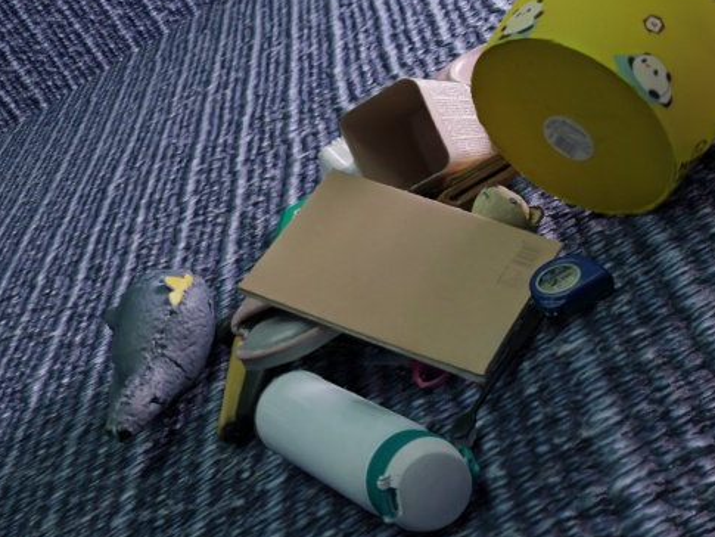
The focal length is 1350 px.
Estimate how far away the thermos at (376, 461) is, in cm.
92.5
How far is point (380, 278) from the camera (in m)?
1.044
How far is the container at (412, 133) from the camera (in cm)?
121.5
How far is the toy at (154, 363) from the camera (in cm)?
129.2
